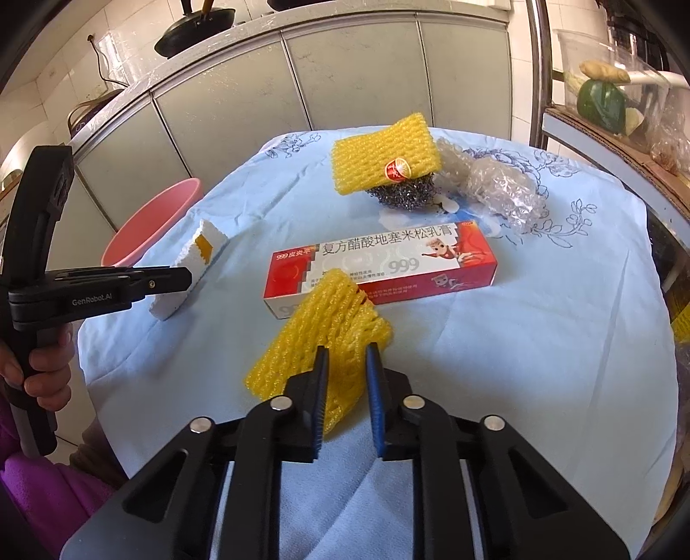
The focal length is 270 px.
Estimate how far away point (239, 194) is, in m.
0.299
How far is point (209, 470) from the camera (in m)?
0.052
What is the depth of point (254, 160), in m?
0.351
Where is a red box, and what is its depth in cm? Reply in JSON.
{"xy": [413, 263], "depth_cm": 14.0}
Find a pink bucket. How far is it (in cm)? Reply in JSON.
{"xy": [161, 213], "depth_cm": 42.3}
